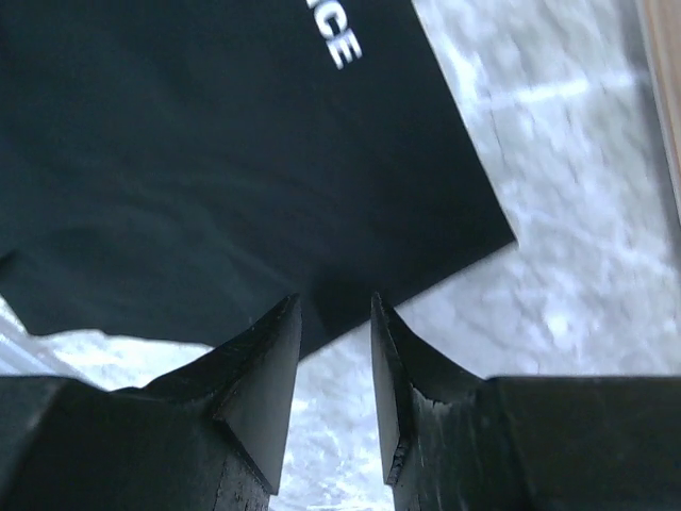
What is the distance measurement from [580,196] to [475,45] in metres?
0.061

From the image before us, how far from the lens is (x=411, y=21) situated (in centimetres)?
11.3

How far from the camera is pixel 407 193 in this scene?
5.55 inches

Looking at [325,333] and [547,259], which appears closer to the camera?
[547,259]

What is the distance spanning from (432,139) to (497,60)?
2.8cm

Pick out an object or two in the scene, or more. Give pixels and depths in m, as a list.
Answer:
- underwear (214, 160): 0.139 m

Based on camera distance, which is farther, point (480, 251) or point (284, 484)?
point (284, 484)

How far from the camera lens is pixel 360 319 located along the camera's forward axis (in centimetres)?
17.3

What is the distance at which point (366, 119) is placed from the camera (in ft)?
0.422

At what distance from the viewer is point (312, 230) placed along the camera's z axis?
15.2 centimetres

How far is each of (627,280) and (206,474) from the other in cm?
15.6

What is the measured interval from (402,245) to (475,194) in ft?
0.101

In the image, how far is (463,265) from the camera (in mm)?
155

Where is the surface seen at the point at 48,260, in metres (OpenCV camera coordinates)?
(-0.120, 0.003, 0.166)

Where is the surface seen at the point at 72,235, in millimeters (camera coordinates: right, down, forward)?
(-106, -7, 159)

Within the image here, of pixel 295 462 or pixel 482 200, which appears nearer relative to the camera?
pixel 482 200

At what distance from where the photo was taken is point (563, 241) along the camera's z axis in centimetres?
14.7

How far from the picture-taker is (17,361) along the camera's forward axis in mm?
206
